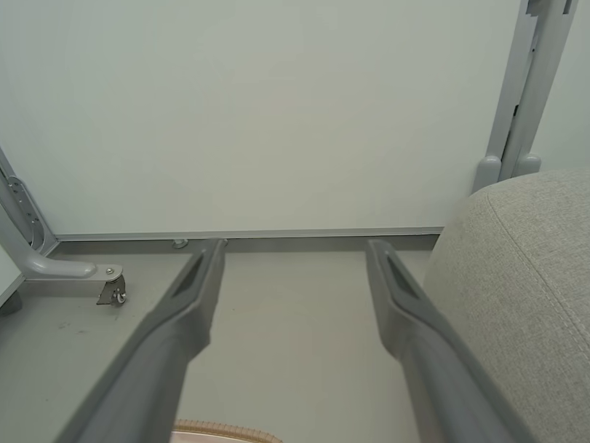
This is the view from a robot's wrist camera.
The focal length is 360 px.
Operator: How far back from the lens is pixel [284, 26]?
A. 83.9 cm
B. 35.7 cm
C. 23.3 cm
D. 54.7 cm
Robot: D. 54.7 cm
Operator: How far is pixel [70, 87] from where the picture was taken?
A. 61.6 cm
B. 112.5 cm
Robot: A. 61.6 cm
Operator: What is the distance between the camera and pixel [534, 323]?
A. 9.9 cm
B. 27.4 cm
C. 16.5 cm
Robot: B. 27.4 cm
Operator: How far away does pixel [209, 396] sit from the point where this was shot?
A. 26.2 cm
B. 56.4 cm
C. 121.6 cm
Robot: B. 56.4 cm
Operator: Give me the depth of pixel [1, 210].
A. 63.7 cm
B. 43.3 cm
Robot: A. 63.7 cm
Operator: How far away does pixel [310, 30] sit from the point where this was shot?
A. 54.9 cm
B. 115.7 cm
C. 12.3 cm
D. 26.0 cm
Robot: A. 54.9 cm
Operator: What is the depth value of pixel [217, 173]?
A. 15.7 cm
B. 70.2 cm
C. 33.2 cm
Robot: B. 70.2 cm
